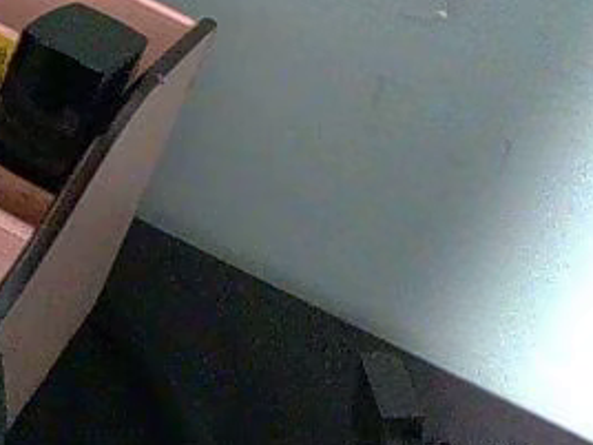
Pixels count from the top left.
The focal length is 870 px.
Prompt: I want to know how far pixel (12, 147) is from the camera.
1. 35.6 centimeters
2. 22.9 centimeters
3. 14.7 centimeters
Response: 2. 22.9 centimeters

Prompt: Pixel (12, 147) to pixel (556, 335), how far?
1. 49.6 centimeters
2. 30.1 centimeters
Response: 2. 30.1 centimeters

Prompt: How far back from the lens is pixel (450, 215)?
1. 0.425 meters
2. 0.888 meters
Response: 1. 0.425 meters

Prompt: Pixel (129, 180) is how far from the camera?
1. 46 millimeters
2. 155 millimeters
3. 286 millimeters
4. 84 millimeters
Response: 3. 286 millimeters

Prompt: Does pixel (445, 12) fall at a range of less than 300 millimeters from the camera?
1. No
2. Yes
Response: 1. No

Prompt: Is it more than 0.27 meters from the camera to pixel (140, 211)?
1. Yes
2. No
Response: 1. Yes

